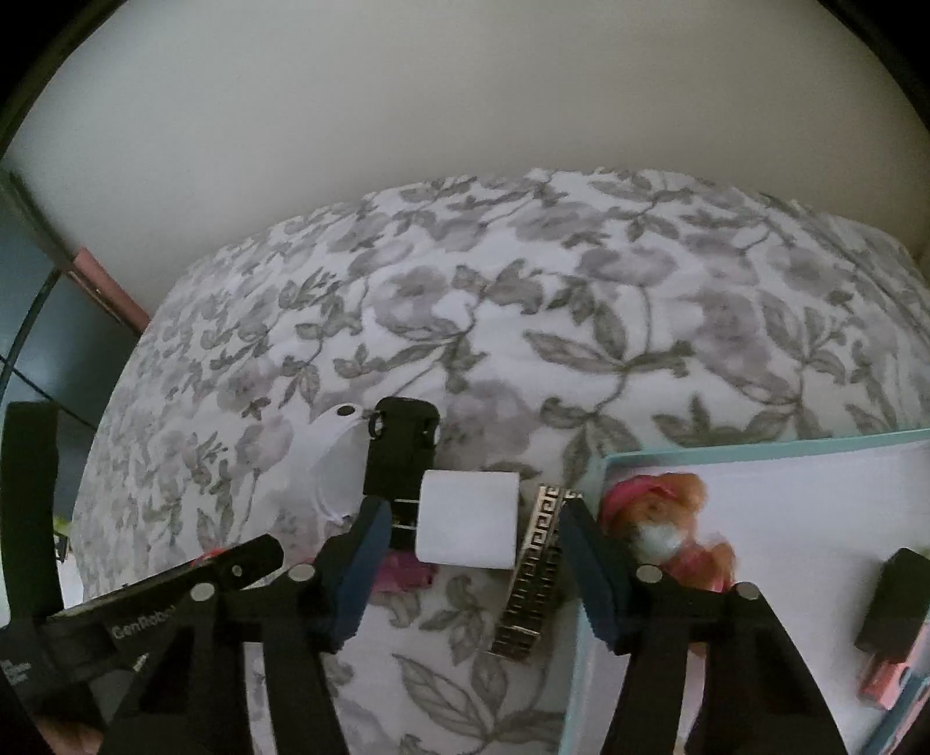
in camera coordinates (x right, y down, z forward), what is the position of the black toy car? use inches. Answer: -1.3, 0.7, 6.6
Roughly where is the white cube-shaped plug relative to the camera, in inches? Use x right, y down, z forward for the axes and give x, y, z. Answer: -0.1, 1.9, 5.5
